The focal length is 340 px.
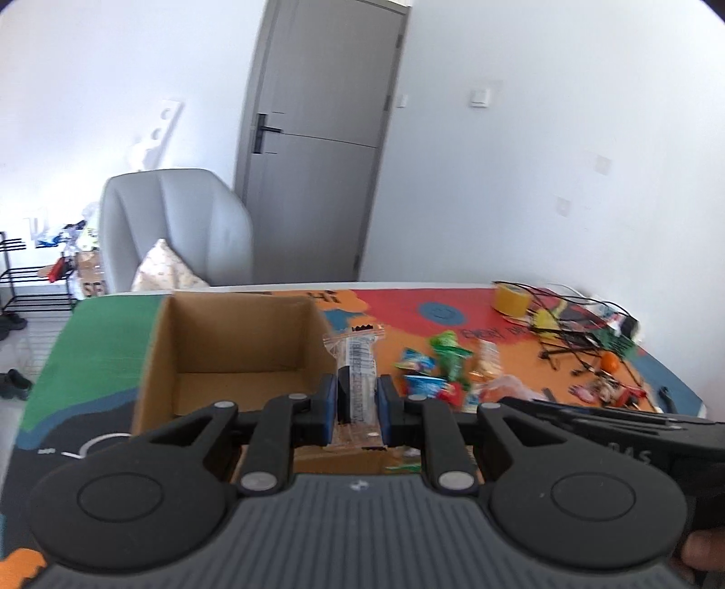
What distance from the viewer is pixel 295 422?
0.314 feet

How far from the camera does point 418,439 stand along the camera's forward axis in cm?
9.7

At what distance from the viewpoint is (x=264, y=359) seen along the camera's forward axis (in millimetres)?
358

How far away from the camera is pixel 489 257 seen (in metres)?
1.229

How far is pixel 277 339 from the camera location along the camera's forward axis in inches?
13.87

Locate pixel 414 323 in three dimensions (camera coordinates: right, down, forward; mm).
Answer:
(96, 36, 563)

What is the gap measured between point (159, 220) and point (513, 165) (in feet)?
3.866

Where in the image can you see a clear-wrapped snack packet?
(359, 362)

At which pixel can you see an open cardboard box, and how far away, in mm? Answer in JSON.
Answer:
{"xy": [235, 358], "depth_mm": 348}

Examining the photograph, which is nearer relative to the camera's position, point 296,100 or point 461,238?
point 461,238

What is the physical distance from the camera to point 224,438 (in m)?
0.080

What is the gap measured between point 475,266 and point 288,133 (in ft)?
4.127

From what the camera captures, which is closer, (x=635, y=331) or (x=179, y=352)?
(x=179, y=352)

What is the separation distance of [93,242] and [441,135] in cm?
174.9

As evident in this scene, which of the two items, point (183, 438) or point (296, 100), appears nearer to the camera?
point (183, 438)

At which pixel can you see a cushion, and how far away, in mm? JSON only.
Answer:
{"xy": [164, 270], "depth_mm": 754}

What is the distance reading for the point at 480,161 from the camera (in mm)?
1231

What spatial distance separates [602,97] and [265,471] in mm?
1182

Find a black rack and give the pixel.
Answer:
(27, 281)

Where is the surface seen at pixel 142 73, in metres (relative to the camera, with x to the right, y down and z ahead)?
(-1.145, -1.221, 1.204)

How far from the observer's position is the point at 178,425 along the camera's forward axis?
0.080 metres
